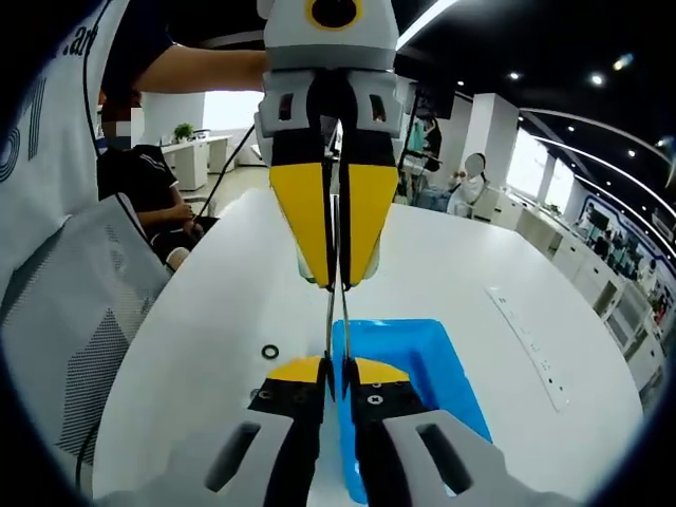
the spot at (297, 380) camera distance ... 3 inches
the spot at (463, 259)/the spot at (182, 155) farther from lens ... the spot at (182, 155)
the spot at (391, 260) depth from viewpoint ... 17 inches
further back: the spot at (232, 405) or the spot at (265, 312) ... the spot at (265, 312)
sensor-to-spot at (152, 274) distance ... 10 inches
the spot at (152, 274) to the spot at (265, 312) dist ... 8 inches
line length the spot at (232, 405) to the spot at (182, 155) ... 134 inches
